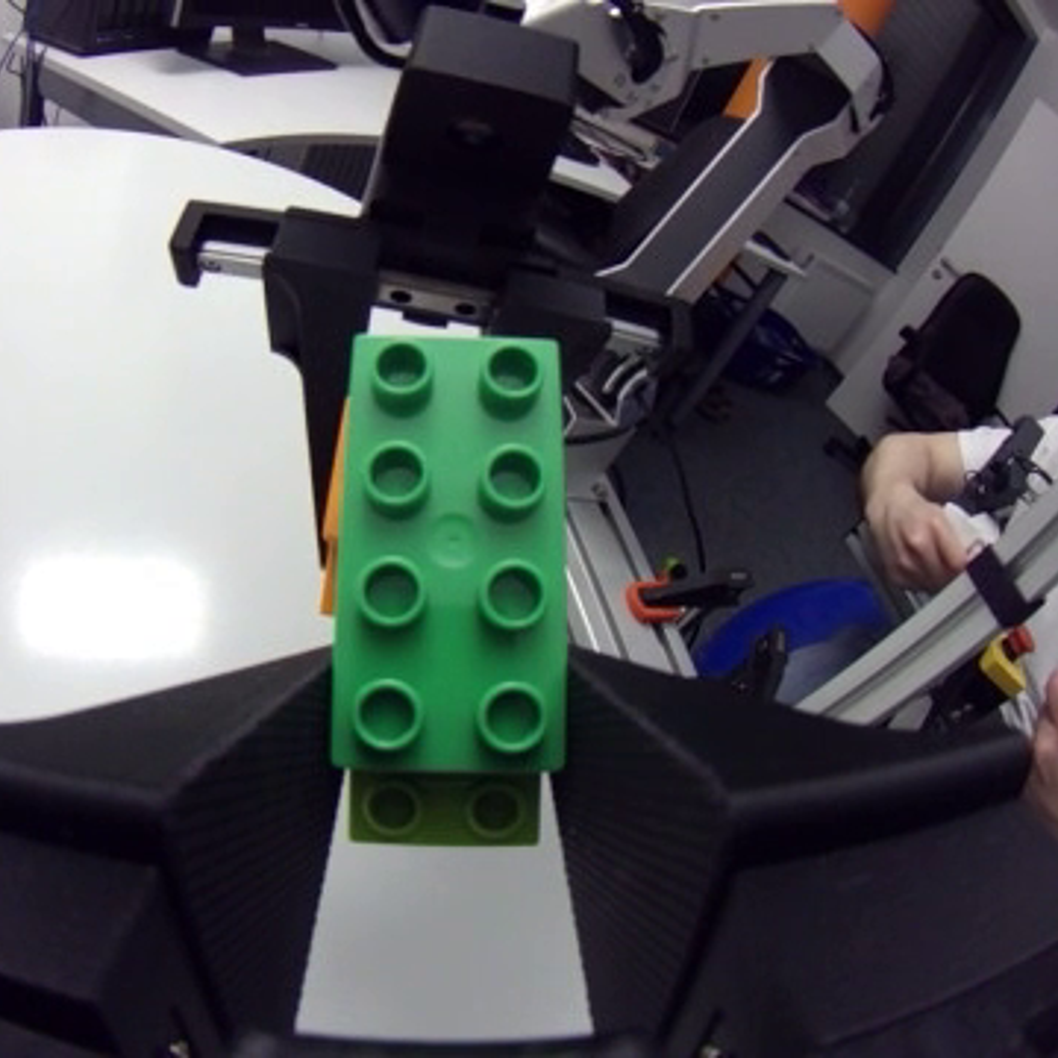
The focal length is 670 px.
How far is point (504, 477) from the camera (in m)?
0.097
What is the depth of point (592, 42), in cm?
23.6
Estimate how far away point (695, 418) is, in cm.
222.1
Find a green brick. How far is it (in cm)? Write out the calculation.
Pixel: (451, 542)
Edge pixels: (447, 772), (455, 340)
Span in the image = sqrt((455 - 447)**2 + (772 - 340)**2) = 432 px
True span ~ 6.4 cm
Depth = focal length * true span / span in the image = 670 * 6.4 / 432 = 9.9 cm
